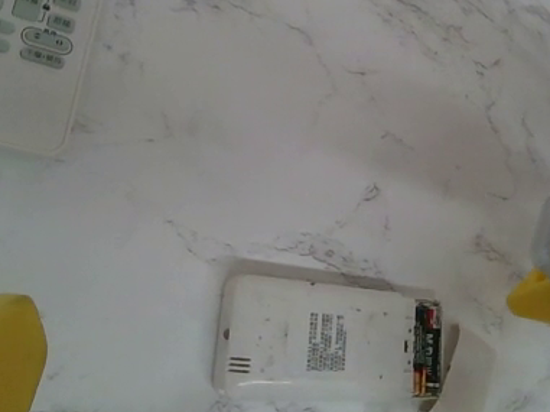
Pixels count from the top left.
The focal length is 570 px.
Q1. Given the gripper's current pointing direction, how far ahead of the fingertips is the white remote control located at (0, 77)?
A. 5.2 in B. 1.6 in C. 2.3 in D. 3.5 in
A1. A

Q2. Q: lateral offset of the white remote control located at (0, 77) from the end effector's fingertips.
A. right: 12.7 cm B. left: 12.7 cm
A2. B

